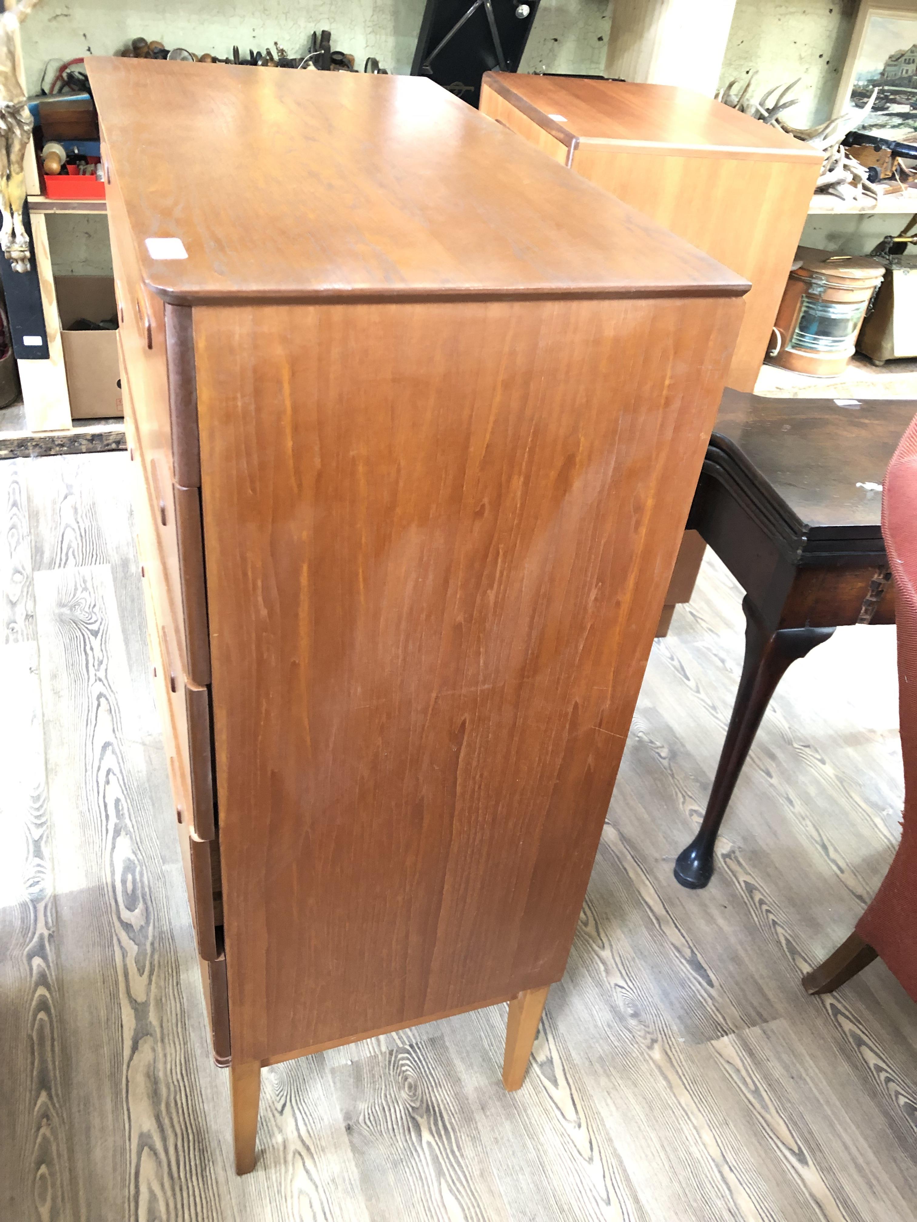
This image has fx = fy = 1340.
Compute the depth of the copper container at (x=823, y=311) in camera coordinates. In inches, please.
About 132.8 inches
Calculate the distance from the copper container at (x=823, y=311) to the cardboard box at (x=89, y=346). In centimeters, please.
About 178.8 centimeters
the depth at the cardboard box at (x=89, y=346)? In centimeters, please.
About 299.6 centimeters
